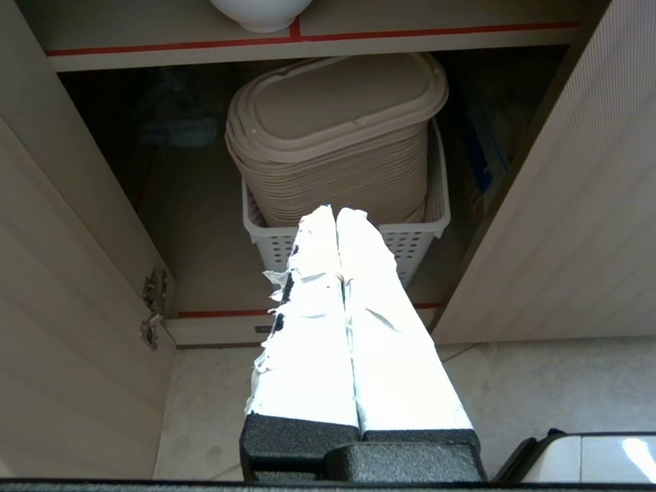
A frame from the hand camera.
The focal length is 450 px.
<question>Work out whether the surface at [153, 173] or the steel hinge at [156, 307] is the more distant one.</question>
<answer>The surface at [153, 173].</answer>
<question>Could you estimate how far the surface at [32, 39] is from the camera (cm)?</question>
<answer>35.7 cm.</answer>
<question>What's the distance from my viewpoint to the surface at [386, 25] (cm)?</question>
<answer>39.9 cm.</answer>
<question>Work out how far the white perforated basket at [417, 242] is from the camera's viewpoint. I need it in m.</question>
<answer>0.578 m.</answer>
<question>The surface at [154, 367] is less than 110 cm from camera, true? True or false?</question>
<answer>True.</answer>
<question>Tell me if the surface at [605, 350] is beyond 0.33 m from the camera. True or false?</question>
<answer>True.</answer>
